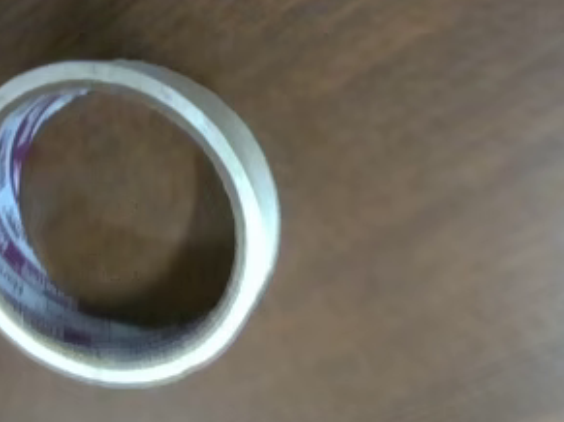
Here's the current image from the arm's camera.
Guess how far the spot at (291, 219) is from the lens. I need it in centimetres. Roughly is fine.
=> That's 19 cm.
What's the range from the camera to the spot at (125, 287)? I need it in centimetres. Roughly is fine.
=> 21 cm from the camera.
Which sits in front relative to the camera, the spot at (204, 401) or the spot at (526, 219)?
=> Looks like the spot at (526, 219).
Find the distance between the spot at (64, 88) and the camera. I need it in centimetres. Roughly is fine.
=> The depth is 17 cm.
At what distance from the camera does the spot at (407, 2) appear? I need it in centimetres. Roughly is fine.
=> It's roughly 17 cm from the lens.
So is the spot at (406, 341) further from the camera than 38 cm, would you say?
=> no
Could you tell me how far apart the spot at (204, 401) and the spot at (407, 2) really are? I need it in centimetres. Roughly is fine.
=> That's roughly 14 cm.
